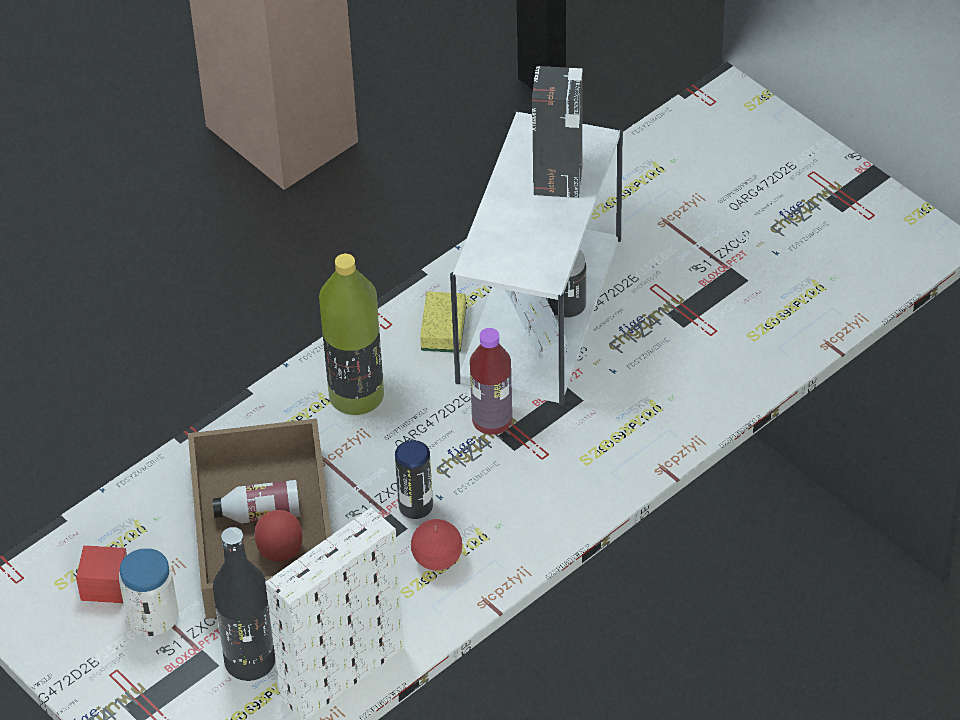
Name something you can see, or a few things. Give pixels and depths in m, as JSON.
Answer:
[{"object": "bottle", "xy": [257, 501], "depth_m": 4.603}]

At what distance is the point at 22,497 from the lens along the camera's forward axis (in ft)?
19.22

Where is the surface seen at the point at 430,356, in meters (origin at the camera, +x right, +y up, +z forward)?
(-0.079, 0.006, 4.856)

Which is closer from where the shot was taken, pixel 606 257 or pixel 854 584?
pixel 606 257

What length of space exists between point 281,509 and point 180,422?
1.40 meters

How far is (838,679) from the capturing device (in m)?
5.54

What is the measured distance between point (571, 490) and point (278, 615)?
620 millimetres

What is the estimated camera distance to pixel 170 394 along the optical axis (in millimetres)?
6018

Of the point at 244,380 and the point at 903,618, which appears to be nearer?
the point at 903,618

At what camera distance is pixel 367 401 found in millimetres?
4763

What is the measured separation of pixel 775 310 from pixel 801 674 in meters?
0.92

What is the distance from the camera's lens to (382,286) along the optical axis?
619.2 centimetres

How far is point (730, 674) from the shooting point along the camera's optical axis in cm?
554.9

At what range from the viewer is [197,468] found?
15.323 ft

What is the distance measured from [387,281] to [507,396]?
60.54 inches

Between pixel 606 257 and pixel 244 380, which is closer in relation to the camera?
pixel 606 257

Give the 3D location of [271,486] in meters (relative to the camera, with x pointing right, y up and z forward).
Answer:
(-0.317, -0.192, 4.617)

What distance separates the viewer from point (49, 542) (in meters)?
4.63
